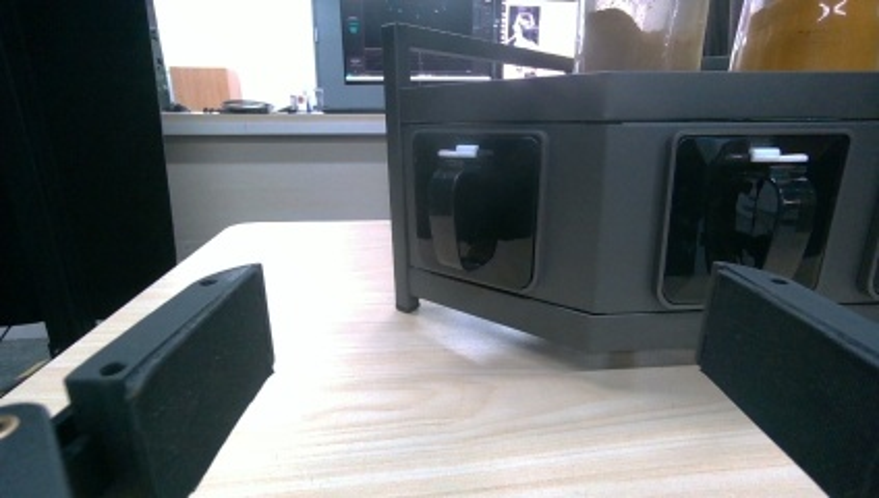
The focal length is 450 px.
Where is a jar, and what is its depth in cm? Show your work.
Location: (641, 36)
Endpoints: (577, 36), (703, 36)
Span in the image = 703 - 577 = 126 px
Actual span ≈ 7.5 cm
Depth = focal length · actual span / span in the image = 450 · 7.5 / 126 = 26.8 cm
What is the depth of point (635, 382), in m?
0.234
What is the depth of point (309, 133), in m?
1.538
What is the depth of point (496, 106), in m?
0.251
